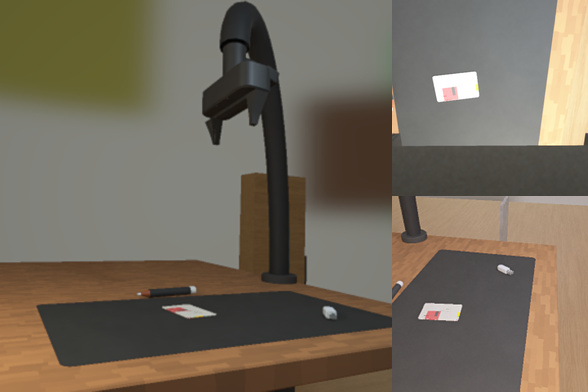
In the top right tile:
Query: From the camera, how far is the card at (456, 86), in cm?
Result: 39.5 cm.
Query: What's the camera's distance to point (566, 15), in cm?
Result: 37.0 cm.
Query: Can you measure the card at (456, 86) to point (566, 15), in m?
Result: 0.260 m.
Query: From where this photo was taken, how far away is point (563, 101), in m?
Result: 0.431 m.
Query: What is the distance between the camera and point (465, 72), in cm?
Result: 38.7 cm.
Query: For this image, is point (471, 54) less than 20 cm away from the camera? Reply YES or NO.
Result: NO.
